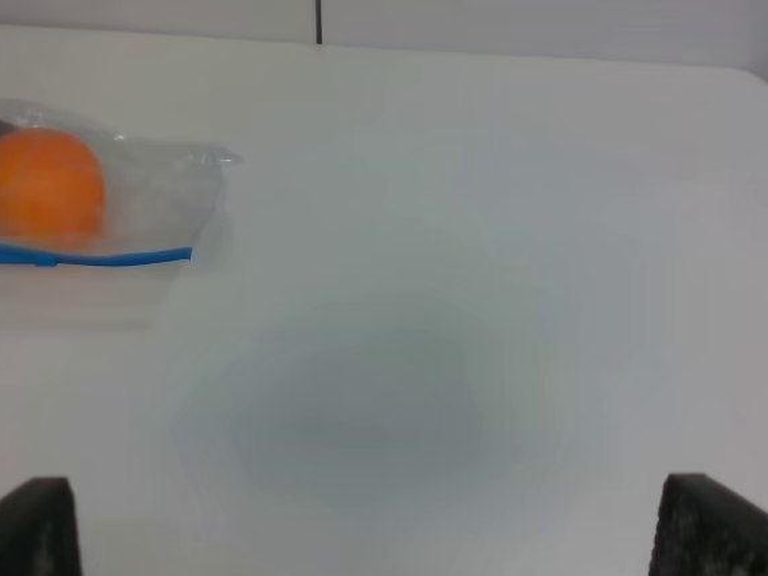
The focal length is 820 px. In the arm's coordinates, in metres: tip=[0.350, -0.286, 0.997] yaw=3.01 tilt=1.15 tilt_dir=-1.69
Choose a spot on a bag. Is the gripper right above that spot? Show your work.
Bag: pixel (18, 181)
Where the gripper would land: below the picture
Offset right in the picture ~ -0.188 m
Offset up in the picture ~ 0.338 m
Picture right, in the arm's axes = (cos(yaw), sin(yaw)) = (cos(3.01), sin(3.01)) = (-0.991, 0.131)
Picture up, in the arm's axes = (-sin(yaw), cos(yaw)) = (-0.131, -0.991)
Move = offset right * picture right + offset up * picture up = -0.188 * (-0.991, 0.131) + 0.338 * (-0.131, -0.991) = (0.142, -0.360) m
New position = tip + move = (0.350, -0.286) + (0.142, -0.360) = (0.492, -0.646) m
Length of the move = sqrt(0.142**2 + (-0.360)**2) = 0.387 m
Lined up (within 0.02 m)? 0.387 >= 0.02, so no
